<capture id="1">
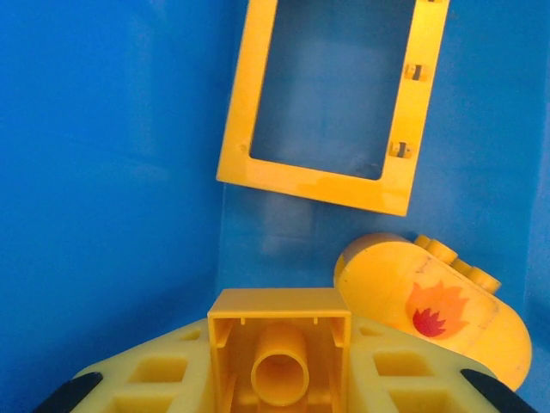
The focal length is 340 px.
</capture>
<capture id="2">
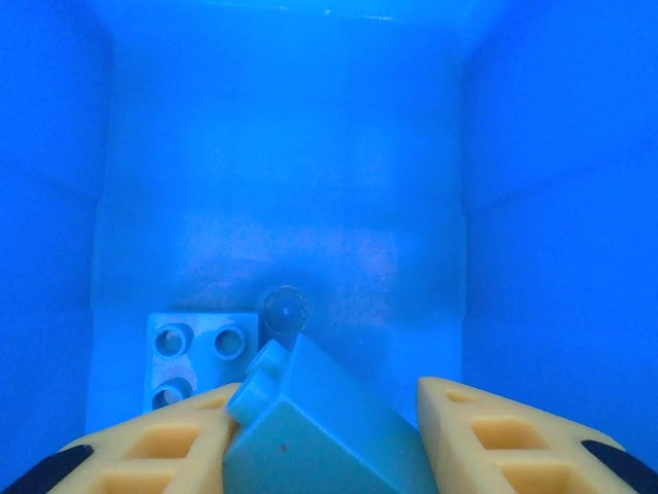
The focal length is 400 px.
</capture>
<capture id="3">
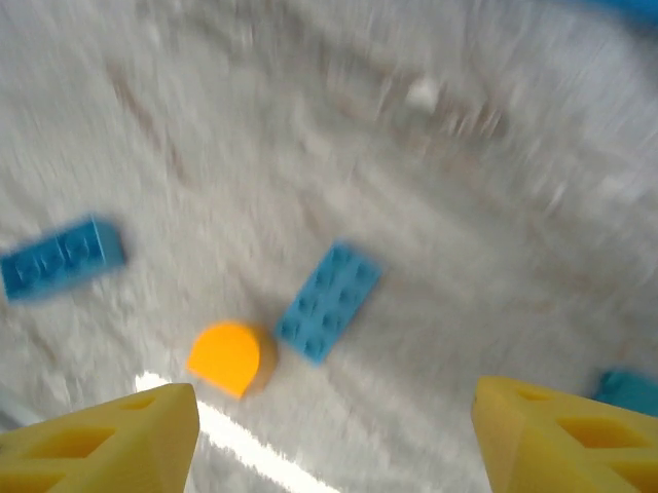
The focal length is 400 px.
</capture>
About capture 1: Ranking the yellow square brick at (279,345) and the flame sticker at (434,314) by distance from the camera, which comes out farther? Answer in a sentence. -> The flame sticker lies farther out.
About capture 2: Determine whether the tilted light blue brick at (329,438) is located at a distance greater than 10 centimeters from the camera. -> No
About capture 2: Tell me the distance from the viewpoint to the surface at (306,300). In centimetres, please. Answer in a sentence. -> It's about 13.7 centimeters away.
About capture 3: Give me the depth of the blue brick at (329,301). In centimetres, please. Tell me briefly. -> Around 22.0 centimeters.
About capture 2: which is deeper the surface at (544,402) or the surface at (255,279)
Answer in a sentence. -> It's the surface at (255,279).
